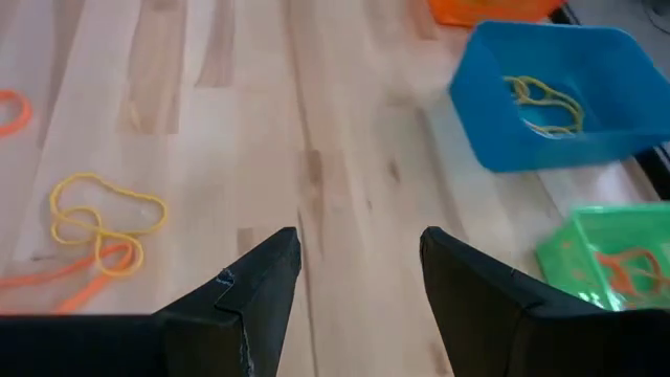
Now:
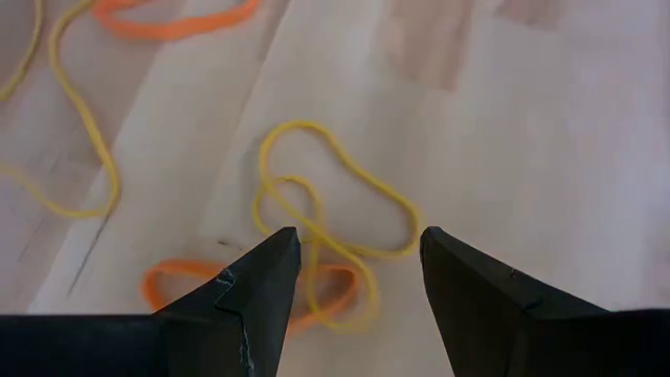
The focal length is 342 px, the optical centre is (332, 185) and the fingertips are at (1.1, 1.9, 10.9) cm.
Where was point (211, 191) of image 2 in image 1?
[19, 231]
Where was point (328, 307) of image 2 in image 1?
[115, 269]
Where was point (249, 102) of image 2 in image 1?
[37, 173]
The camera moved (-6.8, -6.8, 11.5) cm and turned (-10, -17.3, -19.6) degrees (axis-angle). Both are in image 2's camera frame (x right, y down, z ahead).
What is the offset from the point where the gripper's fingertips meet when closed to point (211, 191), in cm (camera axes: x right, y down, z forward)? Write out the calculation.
Match in image 1: (19, 231)
Lens distortion: small
Corrected for the turn = (19, 231) rotated by (10, 17.3, 19.6) degrees = (178, 95)
Shift in y = 95 − 191 = -96 px
Pixels from centre = 95 − 185 = -90 px
Depth = (focal length × move down − pixels from centre × move ahead) ÷ shift = (342 × (-6.8) − (-90) × 11.5) ÷ (-96) = (-2325.6 − (-1035)) ÷ (-96) = -1290.6 ÷ (-96) = 13.4 cm
Right of the camera = (x − centre x) × depth ÷ focal length = (211 − 332) × 13.4 ÷ 342 = -4.7 cm
Down from the camera = (y − centre y) × depth ÷ focal length = (191 − 185) × 13.4 ÷ 342 = 0.2 cm
Offset = (right, down, depth) − fingertips = (-4.7, 0.2, 13.4) − (1.1, 1.9, 10.9) = (-5.8, -1.7, 2.5) cm
Between the fingers? no
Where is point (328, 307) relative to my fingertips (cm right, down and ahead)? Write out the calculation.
Match in image 1: (115, 269)
Lens distortion: small
Corrected for the turn = (115, 269) rotated by (10, 17.3, 19.6) degrees = (236, 151)
Shift in y = 151 − 307 = -156 px
Pixels from centre = 151 − 185 = -34 px
Depth = (focal length × move down − pixels from centre × move ahead) ÷ shift = (342 × (-6.8) − (-34) × 11.5) ÷ (-156) = (-2325.6 − (-391)) ÷ (-156) = -1934.6 ÷ (-156) = 12.4 cm
Right of the camera = (x − centre x) × depth ÷ focal length = (328 − 332) × 12.4 ÷ 342 = -0.1 cm
Down from the camera = (y − centre y) × depth ÷ focal length = (307 − 185) × 12.4 ÷ 342 = 4.4 cm
Offset = (right, down, depth) − fingertips = (-0.1, 4.4, 12.4) − (1.1, 1.9, 10.9) = (-1.2, 2.5, 1.5) cm
Between the fingers? no
